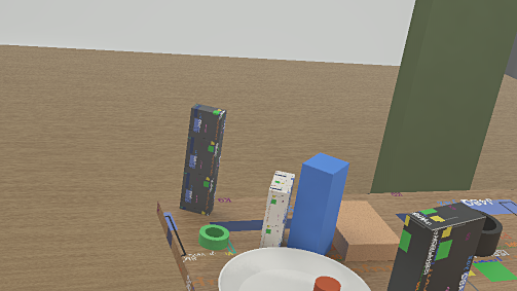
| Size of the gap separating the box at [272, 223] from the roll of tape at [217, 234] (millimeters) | 53 |
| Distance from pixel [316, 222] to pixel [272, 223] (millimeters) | 69 |
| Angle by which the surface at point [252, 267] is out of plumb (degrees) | 60 |
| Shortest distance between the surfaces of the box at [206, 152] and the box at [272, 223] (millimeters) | 106 |
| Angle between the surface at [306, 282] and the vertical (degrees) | 90 |
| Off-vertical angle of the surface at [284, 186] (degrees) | 89 |
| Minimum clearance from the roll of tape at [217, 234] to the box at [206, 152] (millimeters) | 62 |
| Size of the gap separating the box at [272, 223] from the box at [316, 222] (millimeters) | 10 |
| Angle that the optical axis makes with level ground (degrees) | 22 |
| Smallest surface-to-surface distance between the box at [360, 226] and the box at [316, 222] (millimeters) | 11 |
